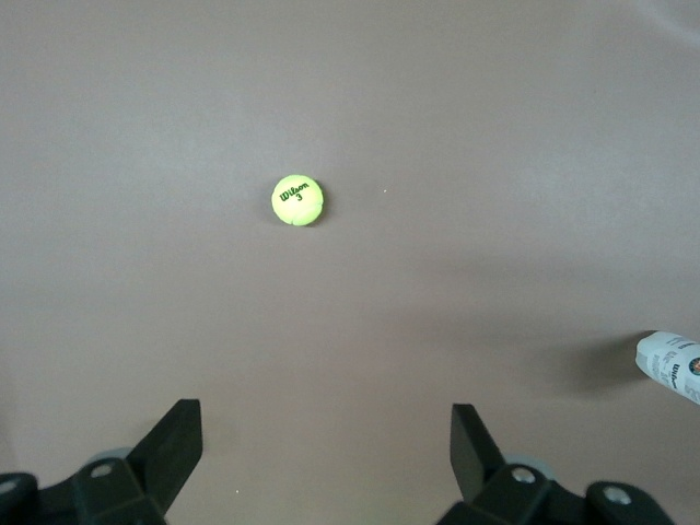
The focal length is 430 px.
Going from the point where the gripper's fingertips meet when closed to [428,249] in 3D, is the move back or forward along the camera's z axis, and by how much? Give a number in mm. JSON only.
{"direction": "forward", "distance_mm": 458}

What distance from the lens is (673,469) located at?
666mm

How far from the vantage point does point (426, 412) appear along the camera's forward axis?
656 mm

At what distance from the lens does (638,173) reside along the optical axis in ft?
1.980

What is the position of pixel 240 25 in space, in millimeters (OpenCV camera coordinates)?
(-157, -334, 581)

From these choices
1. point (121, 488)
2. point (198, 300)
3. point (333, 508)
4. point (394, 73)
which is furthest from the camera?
point (333, 508)

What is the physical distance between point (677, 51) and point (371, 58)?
1.382 ft

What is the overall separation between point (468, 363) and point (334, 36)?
0.511 meters

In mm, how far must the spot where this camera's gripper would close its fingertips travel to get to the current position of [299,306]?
477

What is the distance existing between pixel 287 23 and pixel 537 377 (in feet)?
2.075

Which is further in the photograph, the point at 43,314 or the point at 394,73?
the point at 43,314

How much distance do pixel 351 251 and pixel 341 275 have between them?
0.127ft

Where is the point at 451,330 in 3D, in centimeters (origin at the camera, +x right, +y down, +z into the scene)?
(14.7, 9.6, 63.8)

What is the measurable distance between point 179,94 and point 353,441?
577 mm

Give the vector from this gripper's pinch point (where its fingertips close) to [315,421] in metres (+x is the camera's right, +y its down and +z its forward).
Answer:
(-0.049, 0.179, 0.496)

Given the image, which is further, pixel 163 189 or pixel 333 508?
pixel 333 508

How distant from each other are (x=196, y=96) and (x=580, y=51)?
539 millimetres

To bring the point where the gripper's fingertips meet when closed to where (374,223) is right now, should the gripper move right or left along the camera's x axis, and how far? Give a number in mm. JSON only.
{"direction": "right", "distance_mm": 41}

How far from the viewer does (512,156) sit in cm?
60.2

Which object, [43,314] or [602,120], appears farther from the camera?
[43,314]

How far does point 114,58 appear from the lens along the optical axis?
1.933ft

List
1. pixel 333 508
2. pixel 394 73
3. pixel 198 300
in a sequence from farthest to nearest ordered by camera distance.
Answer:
1. pixel 333 508
2. pixel 198 300
3. pixel 394 73

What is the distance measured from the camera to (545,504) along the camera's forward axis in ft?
0.317

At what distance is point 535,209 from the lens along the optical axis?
61.2cm

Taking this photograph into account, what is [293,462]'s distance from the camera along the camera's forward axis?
0.671m

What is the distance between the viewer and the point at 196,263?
2.060ft

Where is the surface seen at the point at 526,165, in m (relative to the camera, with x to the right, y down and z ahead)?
(0.248, -0.145, 0.604)
